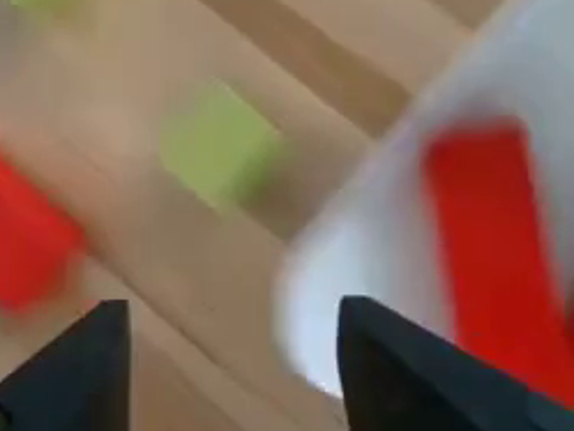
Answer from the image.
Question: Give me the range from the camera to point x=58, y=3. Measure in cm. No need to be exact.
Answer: 25 centimeters

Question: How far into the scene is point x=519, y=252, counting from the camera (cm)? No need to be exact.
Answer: 23 centimeters

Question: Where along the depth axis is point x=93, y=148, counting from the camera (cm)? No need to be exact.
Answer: 26 centimeters

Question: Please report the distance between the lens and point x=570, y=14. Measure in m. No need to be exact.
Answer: 0.25 meters

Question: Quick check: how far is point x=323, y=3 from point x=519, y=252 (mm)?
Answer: 102 millimeters

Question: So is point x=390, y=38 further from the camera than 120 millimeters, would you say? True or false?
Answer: true

